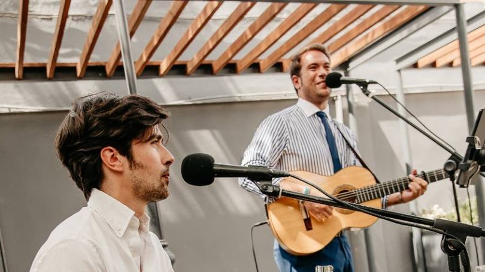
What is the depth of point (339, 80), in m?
2.988
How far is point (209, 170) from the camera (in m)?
1.743
